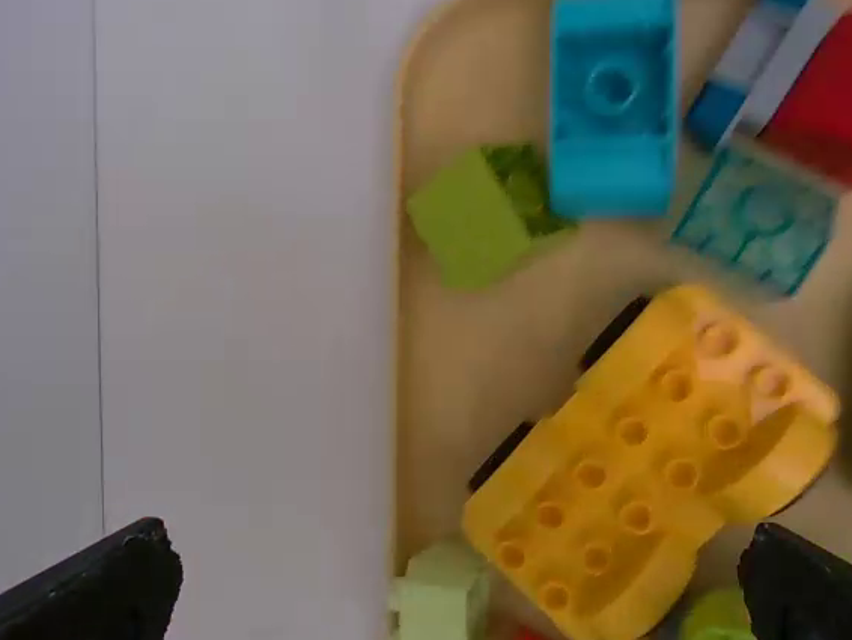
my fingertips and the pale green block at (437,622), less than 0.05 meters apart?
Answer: Nope.
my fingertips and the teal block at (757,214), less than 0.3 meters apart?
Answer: Yep.
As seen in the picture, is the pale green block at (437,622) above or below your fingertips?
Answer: Below.
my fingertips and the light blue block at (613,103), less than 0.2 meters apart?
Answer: Yep.
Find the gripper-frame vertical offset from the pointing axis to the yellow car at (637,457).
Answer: 0.026 meters down.
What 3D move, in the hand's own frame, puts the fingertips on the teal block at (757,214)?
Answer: 0.079 meters right, 0.035 meters up and 0.082 meters forward.
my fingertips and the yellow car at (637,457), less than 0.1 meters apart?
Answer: Yep.
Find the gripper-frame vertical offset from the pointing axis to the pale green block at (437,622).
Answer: 0.074 meters down.
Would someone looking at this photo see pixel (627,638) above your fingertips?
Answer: Nope.
